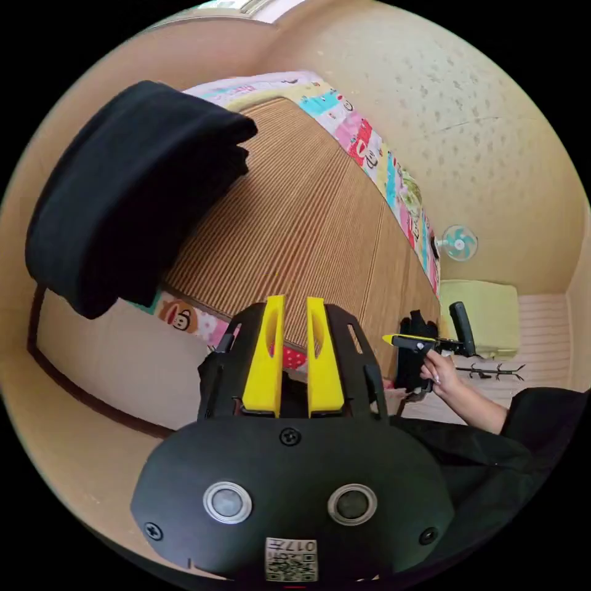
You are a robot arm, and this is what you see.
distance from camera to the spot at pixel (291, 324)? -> ~0.502 metres
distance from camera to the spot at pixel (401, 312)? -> ~0.930 metres
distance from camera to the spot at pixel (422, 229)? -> ~1.405 metres
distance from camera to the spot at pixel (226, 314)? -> ~0.399 metres
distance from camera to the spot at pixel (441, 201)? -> ~1.295 metres
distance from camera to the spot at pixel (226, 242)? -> ~0.402 metres
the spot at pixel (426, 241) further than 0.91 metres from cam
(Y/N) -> Y
